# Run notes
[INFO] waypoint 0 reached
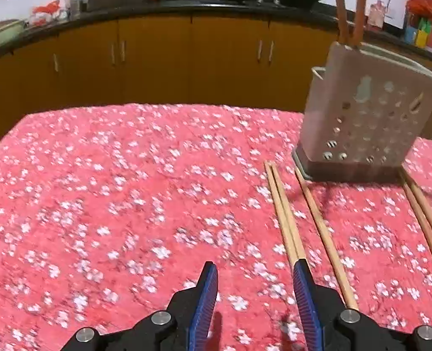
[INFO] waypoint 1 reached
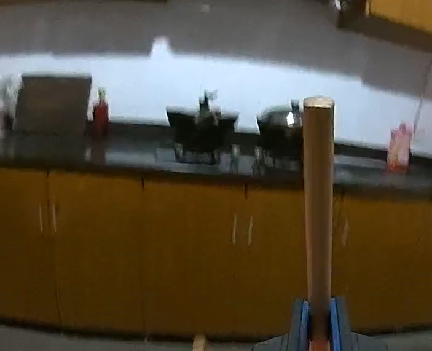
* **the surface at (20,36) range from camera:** 177.4cm
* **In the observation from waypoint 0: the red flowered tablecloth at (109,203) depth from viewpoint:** 22.8cm
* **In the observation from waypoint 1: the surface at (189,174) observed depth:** 136.0cm
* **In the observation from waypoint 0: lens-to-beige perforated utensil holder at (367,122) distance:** 21.5cm
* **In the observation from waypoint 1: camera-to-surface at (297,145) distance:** 160.2cm
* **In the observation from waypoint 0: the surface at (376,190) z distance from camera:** 25.3cm
